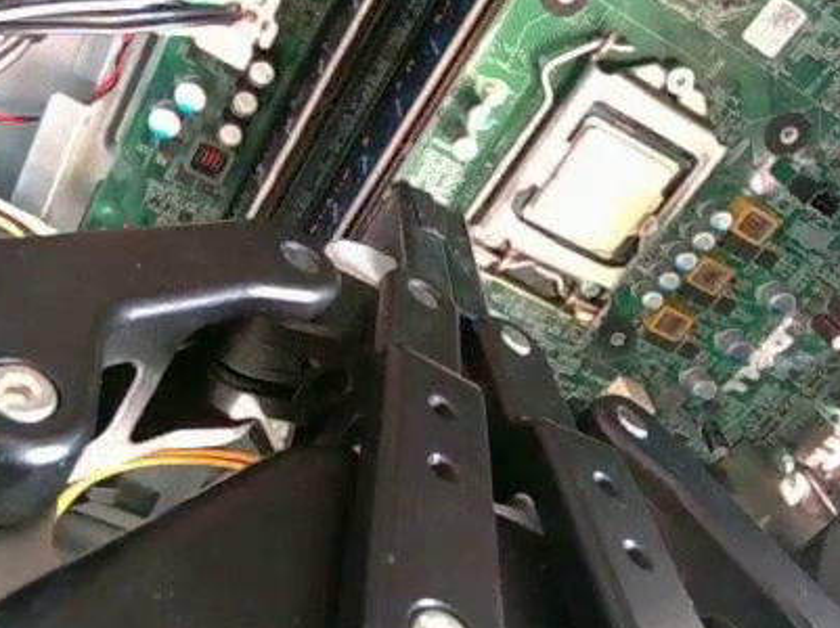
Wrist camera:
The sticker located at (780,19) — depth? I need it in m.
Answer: 0.208 m
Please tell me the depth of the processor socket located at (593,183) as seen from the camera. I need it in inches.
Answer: 8.8 in
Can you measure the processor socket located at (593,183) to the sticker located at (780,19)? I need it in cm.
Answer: 6.0 cm
